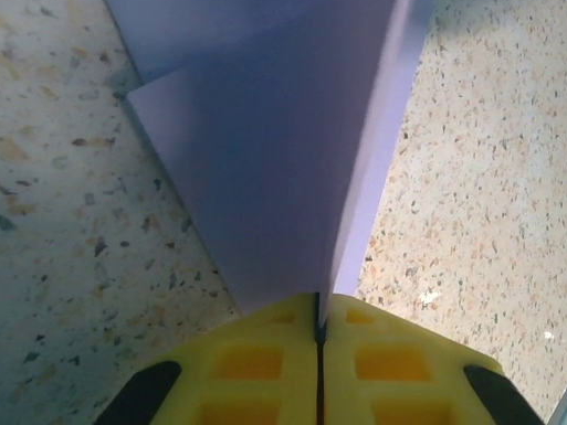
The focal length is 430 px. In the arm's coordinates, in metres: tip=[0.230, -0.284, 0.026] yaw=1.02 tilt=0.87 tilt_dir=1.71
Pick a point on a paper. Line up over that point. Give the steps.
Paper: at (282, 117)
Going straight down, the gripper lands at: (285, 304)
Offset right in the image ≈ 0.000 m
Offset up in the image ≈ 0.044 m
Image right, in the arm's axes = (cos(yaw), sin(yaw)) = (cos(1.02), sin(1.02)) = (0.523, 0.852)
Image up, in the arm's axes = (-sin(yaw), cos(yaw)) = (-0.852, 0.523)
Move = offset right × image right + offset up × image up = 0.000 × (0.523, 0.852) + 0.044 × (-0.852, 0.523) = (-0.037, 0.023) m
Target = tip + move = (0.230, -0.284) + (-0.037, 0.023) = (0.193, -0.261) m
Distance to move = √((-0.037)² + 0.023²) = 0.044 m
Lined up to begin with (within 0.02 m)? 0.044 ≥ 0.02, so no
